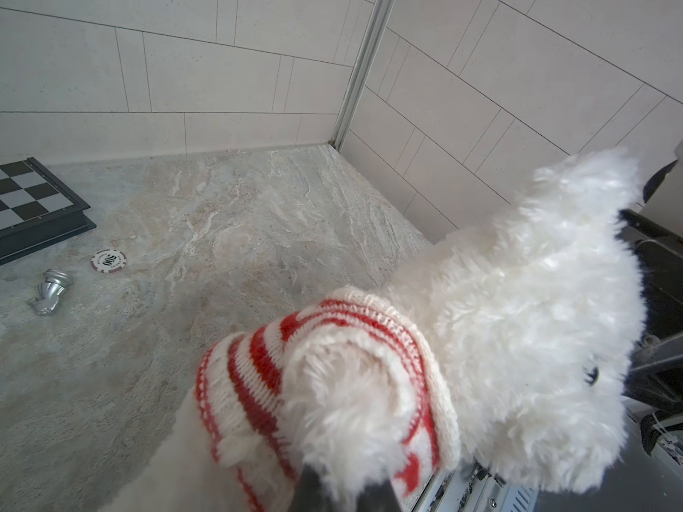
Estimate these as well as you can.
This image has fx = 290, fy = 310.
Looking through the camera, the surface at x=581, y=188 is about 4.0 in away.
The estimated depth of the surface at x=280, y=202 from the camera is 25.3 in.
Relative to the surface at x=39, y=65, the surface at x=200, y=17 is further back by 3.7 in.
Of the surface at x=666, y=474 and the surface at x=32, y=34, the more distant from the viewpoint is the surface at x=666, y=474.
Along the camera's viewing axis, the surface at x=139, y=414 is 12.4 in out.
